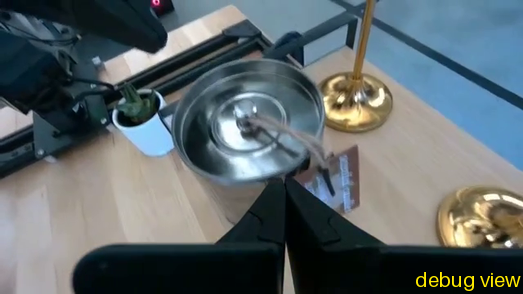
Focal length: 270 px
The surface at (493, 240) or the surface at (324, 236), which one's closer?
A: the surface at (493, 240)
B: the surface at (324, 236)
B

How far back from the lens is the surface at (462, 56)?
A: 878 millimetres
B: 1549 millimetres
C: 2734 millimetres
B

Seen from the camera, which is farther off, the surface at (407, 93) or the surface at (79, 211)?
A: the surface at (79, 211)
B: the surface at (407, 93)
A

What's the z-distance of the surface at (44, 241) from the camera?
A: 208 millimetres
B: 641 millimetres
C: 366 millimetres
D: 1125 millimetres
C

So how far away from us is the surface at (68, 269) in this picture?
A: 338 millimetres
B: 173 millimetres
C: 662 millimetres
A

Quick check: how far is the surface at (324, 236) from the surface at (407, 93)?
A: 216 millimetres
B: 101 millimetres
A

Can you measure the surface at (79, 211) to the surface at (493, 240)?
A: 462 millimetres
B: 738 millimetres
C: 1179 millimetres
A

